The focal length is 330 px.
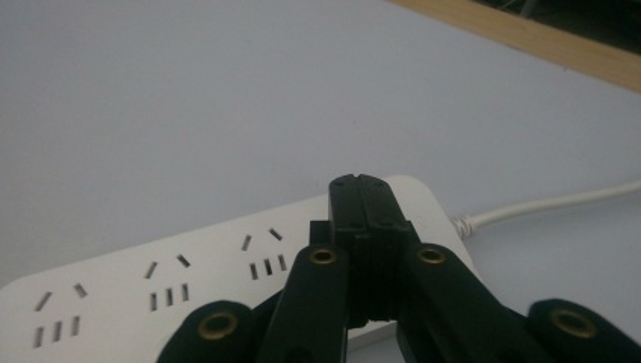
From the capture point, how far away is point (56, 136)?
227 millimetres

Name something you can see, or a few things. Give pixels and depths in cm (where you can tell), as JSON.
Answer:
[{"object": "strip", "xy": [188, 279], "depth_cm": 14.0}, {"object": "cord", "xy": [545, 206]}]

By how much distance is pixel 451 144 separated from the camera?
22.7 cm

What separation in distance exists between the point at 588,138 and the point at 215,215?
0.26m

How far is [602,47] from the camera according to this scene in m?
0.31

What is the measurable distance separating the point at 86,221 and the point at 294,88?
16.6 cm

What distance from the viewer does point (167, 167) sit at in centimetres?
21.3

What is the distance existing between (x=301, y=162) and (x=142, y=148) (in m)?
0.11

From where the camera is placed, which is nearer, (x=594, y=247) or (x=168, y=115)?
(x=594, y=247)

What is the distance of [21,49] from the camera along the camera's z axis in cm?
28.6

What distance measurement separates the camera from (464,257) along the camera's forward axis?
5.73 inches

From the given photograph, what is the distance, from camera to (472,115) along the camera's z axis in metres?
0.24

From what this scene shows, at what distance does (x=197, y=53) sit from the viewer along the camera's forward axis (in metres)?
0.28

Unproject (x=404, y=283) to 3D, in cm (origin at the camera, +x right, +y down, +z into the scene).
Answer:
(1.7, 2.1, 6.7)

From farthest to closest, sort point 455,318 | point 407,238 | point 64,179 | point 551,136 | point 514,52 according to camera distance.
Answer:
1. point 514,52
2. point 551,136
3. point 64,179
4. point 407,238
5. point 455,318

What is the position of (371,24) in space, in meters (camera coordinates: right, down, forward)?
(0.049, -0.150, 0.315)

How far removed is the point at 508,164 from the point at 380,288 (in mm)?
186

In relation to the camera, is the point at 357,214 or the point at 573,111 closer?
the point at 357,214
